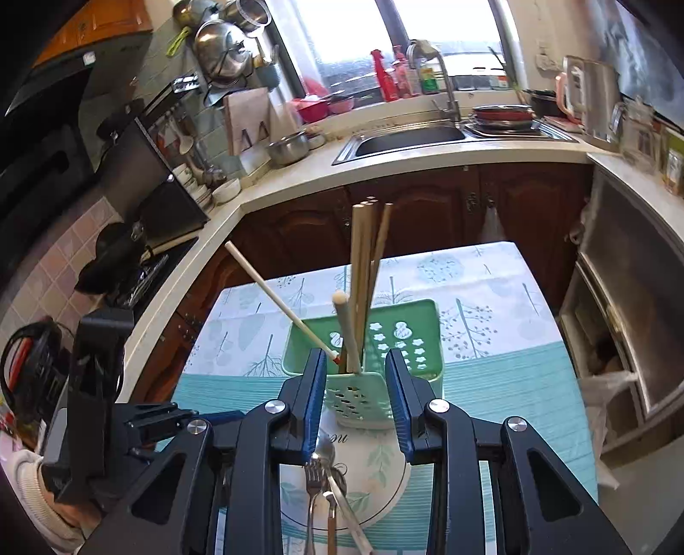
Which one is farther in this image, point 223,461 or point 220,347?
point 220,347

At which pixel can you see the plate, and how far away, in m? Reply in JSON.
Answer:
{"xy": [381, 470], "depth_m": 0.246}

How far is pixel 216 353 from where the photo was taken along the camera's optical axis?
464 millimetres

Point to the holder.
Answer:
(406, 342)

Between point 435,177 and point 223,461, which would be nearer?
point 223,461

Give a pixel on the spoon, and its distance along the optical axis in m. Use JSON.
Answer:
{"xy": [324, 448], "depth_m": 0.284}

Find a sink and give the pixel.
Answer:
(411, 139)

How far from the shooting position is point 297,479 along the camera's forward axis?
0.262m

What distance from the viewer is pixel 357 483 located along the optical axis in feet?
0.795

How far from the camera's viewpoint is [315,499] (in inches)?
9.37

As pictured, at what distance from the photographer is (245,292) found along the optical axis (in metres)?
0.582

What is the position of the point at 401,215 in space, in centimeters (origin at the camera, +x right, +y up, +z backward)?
(16.3, 24.6, -73.3)

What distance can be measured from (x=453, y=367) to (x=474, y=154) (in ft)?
1.831

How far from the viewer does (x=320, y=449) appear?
0.933 feet

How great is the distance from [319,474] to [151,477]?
26.7 cm

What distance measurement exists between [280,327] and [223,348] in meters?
0.129

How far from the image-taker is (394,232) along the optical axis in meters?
0.778

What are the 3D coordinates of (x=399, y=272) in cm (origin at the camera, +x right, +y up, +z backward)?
(9.6, 4.9, -46.3)

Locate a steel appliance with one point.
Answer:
(616,299)

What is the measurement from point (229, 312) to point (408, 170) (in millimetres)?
565

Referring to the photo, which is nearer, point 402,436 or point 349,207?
point 402,436

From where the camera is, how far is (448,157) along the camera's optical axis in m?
0.574
